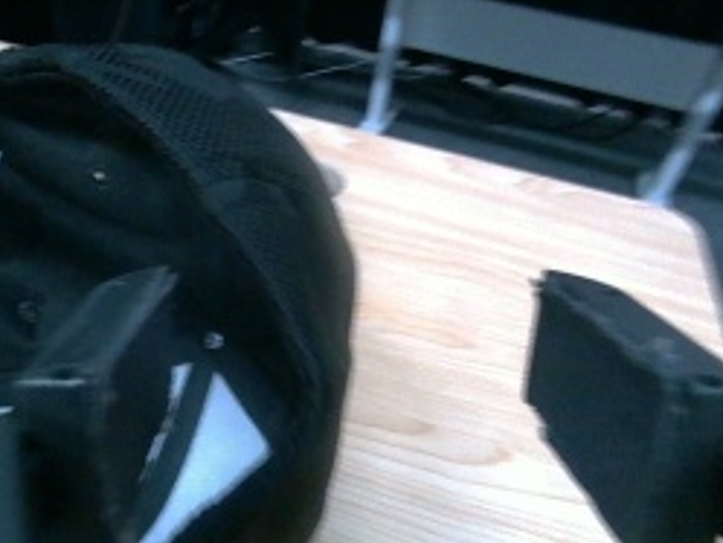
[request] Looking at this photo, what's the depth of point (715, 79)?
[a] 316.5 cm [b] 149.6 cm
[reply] [b] 149.6 cm
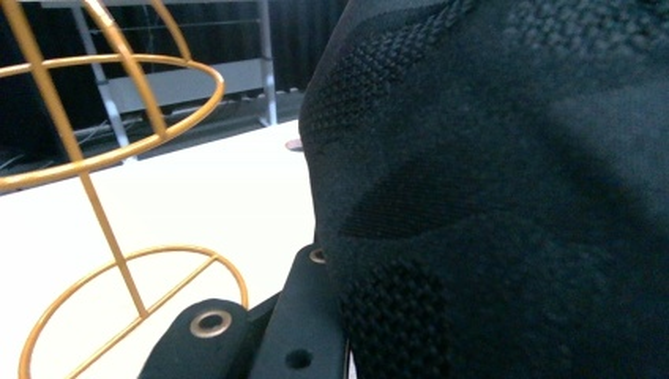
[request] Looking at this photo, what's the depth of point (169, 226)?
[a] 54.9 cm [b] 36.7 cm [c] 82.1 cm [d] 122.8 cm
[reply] [b] 36.7 cm
